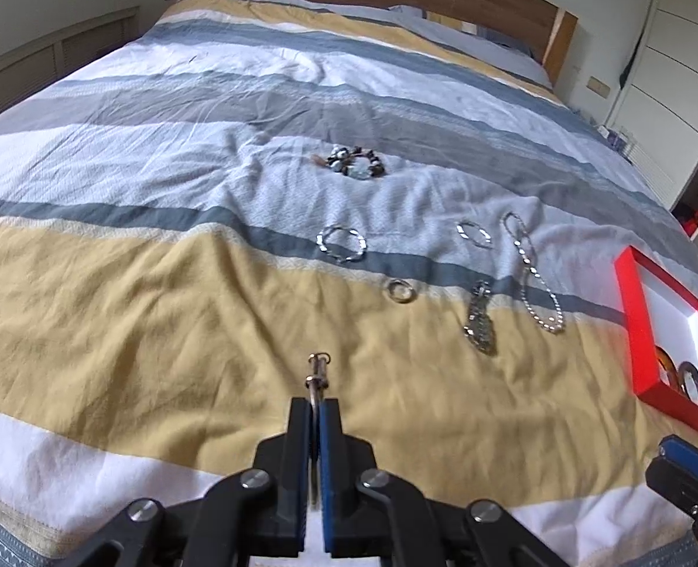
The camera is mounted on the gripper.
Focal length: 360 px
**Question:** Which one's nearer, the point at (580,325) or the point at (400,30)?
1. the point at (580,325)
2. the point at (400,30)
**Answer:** 1

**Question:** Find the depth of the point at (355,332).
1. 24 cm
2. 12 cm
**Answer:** 1

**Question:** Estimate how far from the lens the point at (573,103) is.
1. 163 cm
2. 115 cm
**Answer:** 1

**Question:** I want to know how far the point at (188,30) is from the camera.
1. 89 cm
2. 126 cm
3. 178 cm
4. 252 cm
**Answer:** 1

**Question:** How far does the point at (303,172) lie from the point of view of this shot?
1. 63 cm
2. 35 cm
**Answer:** 2

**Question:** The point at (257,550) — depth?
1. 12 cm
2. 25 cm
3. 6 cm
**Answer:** 3

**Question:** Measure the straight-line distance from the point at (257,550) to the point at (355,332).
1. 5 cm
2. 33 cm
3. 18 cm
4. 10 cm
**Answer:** 3

